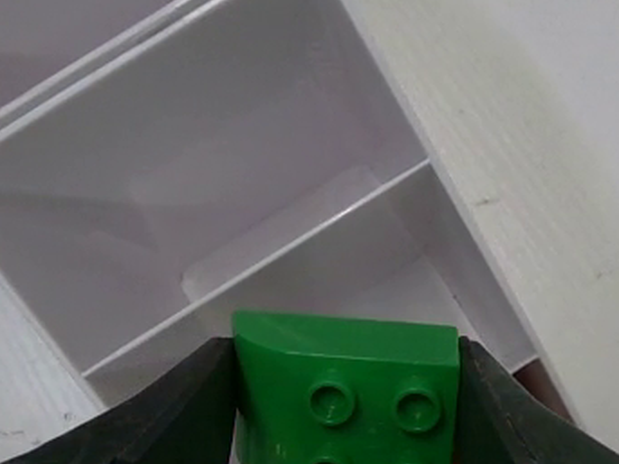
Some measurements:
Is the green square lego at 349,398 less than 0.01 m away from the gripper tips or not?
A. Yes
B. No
B.
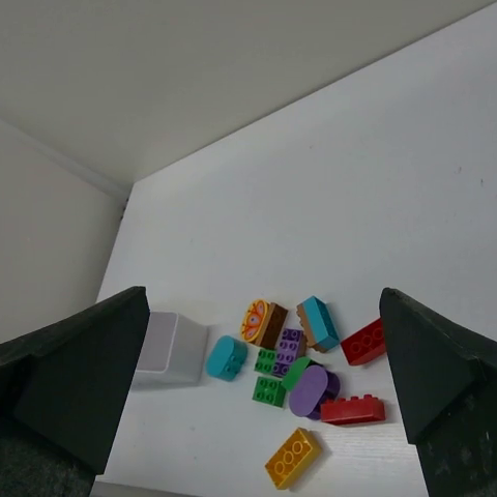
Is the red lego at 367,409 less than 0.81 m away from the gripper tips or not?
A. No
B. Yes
B.
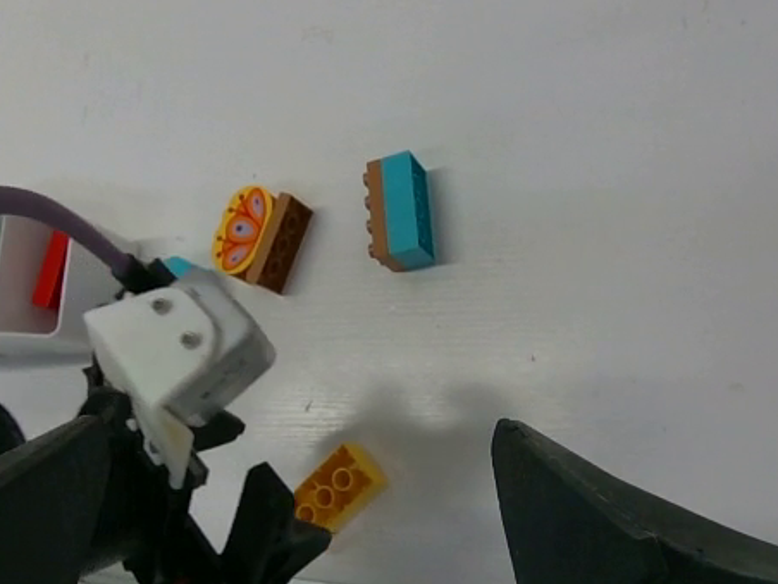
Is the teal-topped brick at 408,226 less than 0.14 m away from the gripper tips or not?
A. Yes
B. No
B.
